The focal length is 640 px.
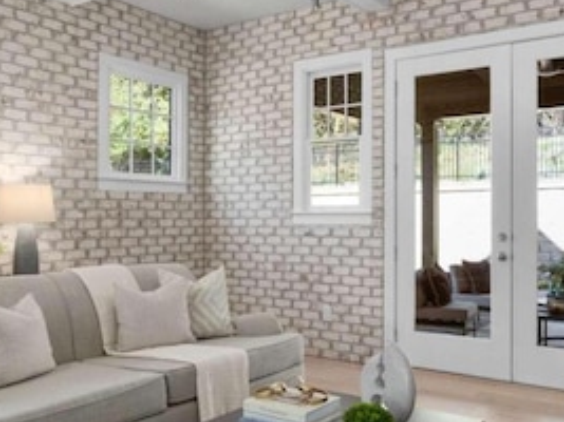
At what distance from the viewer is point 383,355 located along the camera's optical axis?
232 centimetres

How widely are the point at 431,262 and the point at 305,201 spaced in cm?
126

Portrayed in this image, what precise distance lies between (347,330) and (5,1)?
11.6ft

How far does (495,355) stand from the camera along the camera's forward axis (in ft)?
14.7

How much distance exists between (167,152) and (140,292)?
248cm

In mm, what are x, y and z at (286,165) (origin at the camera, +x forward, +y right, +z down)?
(5574, 50, -394)

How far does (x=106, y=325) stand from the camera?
3514 millimetres

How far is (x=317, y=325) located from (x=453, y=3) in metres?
2.77

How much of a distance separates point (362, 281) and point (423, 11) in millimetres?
2147

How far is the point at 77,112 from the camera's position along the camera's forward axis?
5.06 m

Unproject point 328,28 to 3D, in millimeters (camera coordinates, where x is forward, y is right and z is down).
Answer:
(5336, 401, -1524)

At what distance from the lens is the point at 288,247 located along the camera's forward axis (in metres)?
5.57

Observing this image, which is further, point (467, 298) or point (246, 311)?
point (246, 311)

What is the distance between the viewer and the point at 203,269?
617cm

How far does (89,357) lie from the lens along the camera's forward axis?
11.2ft

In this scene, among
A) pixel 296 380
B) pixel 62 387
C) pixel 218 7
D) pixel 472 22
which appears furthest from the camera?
pixel 218 7

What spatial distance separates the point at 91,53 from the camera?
517 cm

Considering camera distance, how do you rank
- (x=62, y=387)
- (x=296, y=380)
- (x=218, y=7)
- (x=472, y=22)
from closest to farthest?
1. (x=62, y=387)
2. (x=296, y=380)
3. (x=472, y=22)
4. (x=218, y=7)

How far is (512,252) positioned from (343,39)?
2200 mm

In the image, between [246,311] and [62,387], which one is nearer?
[62,387]

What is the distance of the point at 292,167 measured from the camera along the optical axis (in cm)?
553

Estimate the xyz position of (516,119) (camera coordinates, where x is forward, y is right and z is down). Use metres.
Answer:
(4.39, 1.65, -0.64)
